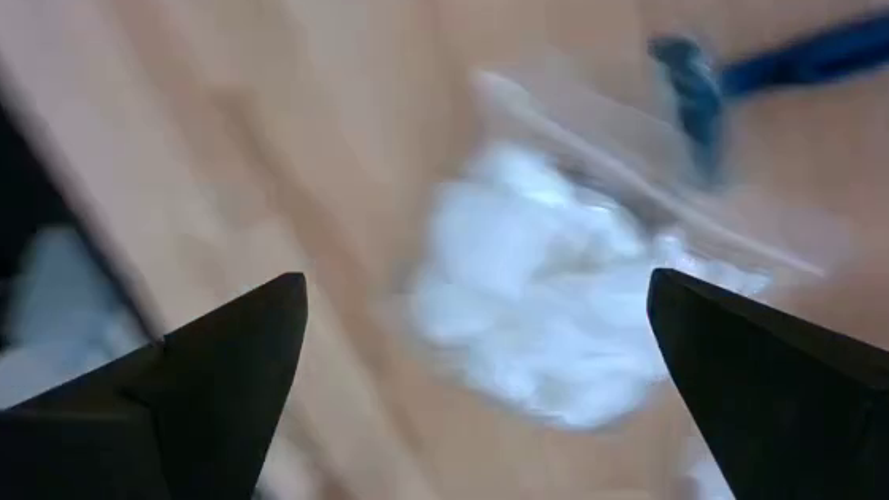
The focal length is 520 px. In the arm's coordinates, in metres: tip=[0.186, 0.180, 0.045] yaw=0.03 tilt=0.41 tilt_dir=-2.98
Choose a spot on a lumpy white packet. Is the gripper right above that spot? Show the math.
Lumpy white packet: at (546, 286)
Spot straight below the gripper: (525, 241)
Gap right in the picture ≈ 0.007 m
Gap up in the picture ≈ -0.011 m
Picture right, in the arm's axes = (cos(yaw), sin(yaw)) = (cos(0.03), sin(0.03)) = (1.000, 0.030)
Picture up, in the arm's axes = (-sin(yaw), cos(yaw)) = (-0.030, 1.000)
Move = gap right · picture right + gap up · picture up = 0.007 · (1.000, 0.030) + (-0.011) · (-0.030, 1.000) = (0.007, -0.011) m
Goal = tip + move = (0.186, 0.180) + (0.007, -0.011) = (0.193, 0.169) m
Distance to move = √(0.007² + (-0.011)²) = 0.013 m
Lined up (within 0.02 m)? 0.013 < 0.02, so yes
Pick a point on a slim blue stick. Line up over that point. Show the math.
Slim blue stick: at (794, 51)
Spot straight below the gripper: (525, 241)
Gap right in the picture ≈ 0.052 m
Gap up in the picture ≈ 0.047 m
Picture right, in the arm's axes = (cos(yaw), sin(yaw)) = (cos(0.03), sin(0.03)) = (1.000, 0.030)
Picture up, in the arm's axes = (-sin(yaw), cos(yaw)) = (-0.030, 1.000)
Move = gap right · picture right + gap up · picture up = 0.052 · (1.000, 0.030) + 0.047 · (-0.030, 1.000) = (0.051, 0.049) m
Goal = tip + move = (0.186, 0.180) + (0.051, 0.049) = (0.237, 0.229) m
Distance to move = √(0.051² + 0.049²) = 0.071 m
Lined up already (within 0.02 m)? 0.071 ≥ 0.02, so no
